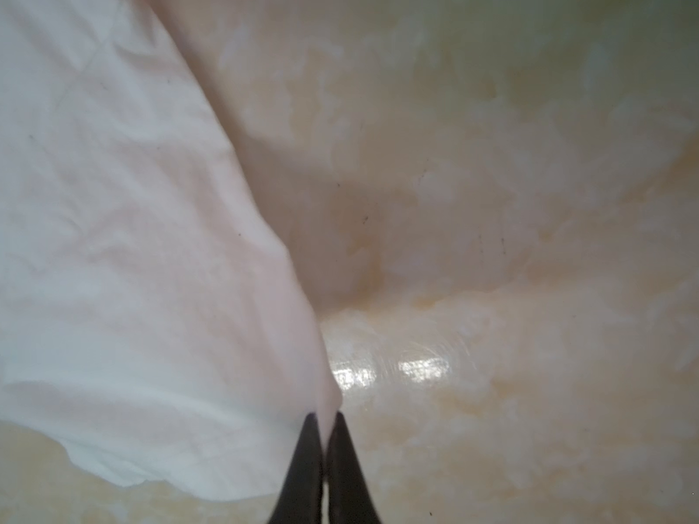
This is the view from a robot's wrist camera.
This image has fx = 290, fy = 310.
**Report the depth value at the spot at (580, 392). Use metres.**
0.158 m

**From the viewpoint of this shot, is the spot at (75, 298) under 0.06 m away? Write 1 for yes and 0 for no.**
0

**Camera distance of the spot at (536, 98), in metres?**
0.140 m

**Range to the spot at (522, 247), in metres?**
0.149 m

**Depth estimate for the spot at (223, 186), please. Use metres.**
0.139 m

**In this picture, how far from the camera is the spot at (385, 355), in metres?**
0.158 m

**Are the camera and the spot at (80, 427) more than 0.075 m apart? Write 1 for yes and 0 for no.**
1

